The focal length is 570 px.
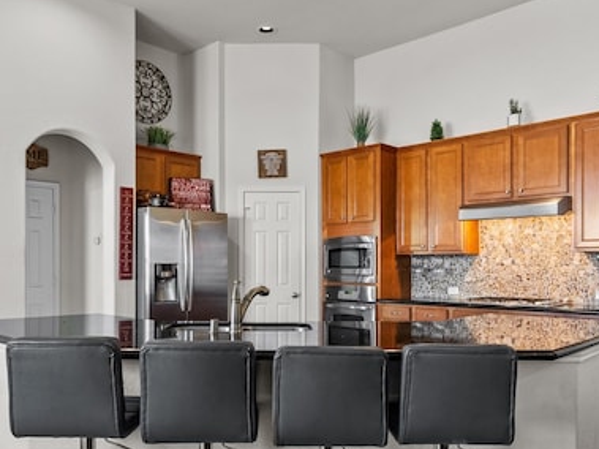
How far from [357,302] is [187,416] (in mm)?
3915

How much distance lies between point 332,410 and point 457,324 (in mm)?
1112

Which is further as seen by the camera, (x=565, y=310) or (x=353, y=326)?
(x=565, y=310)

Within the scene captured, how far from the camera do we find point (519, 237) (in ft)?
17.5

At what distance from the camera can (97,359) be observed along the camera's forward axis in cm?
188

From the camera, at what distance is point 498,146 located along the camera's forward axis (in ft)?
17.0

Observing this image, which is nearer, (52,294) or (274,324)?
(274,324)

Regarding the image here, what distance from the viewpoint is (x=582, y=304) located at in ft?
15.6

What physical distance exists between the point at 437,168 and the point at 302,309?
1971 mm

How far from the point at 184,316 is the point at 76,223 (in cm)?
160

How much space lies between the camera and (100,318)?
3.00m

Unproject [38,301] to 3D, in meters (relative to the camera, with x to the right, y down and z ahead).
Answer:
(-2.59, 0.76, 5.51)

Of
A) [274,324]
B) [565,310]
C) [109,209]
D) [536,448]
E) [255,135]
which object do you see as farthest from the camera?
[255,135]

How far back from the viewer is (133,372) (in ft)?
7.57

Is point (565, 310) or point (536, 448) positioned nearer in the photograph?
point (536, 448)

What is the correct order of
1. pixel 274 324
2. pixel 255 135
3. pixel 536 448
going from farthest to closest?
pixel 255 135 → pixel 274 324 → pixel 536 448

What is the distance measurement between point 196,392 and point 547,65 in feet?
15.4

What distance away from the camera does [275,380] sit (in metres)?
1.87

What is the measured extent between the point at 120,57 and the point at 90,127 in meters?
0.75

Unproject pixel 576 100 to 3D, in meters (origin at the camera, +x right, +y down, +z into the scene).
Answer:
(2.37, -1.05, 5.10)

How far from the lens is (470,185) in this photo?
17.5ft

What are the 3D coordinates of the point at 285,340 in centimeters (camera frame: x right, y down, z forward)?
(-6, 48, 230)

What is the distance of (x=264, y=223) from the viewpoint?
6085 mm
